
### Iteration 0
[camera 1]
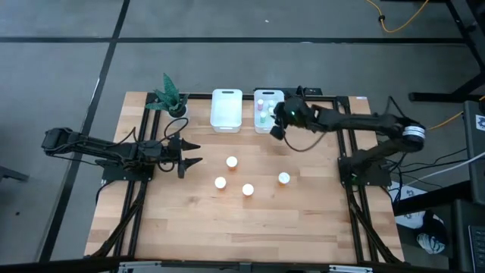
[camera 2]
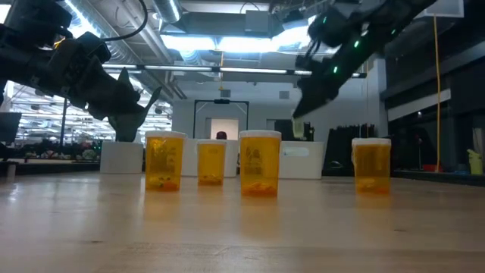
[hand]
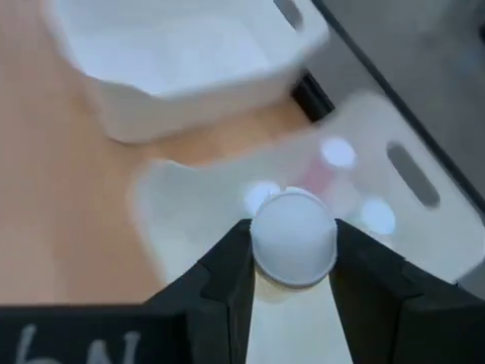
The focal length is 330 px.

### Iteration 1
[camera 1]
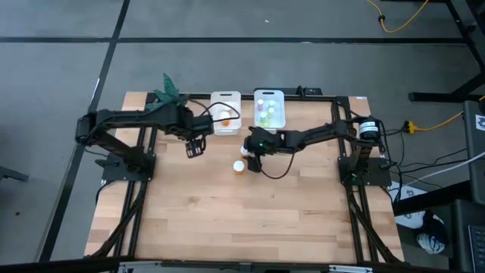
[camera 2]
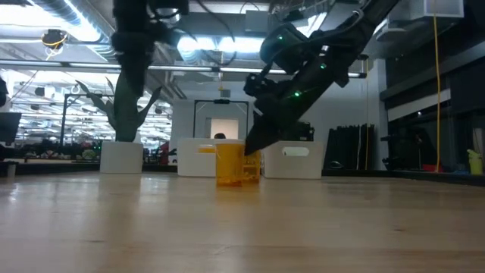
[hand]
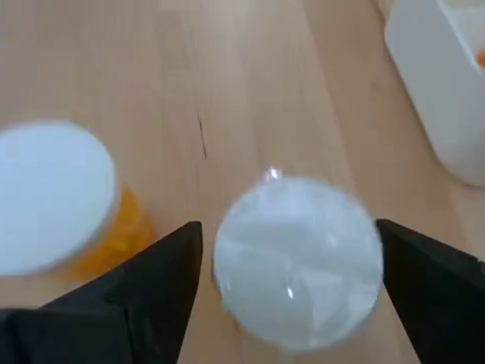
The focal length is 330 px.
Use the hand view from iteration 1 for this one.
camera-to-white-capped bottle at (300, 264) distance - 86 mm
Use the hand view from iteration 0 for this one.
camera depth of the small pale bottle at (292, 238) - 92 mm
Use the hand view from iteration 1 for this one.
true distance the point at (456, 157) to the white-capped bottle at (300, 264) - 119 mm
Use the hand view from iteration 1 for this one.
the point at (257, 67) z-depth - 189 mm
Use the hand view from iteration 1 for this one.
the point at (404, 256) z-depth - 86 mm
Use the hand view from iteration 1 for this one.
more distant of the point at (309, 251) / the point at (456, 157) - The point at (456, 157)
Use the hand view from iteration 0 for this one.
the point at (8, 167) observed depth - 240 mm
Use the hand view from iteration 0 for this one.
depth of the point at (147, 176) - 179 mm
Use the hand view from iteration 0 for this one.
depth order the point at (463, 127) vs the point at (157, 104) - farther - The point at (463, 127)
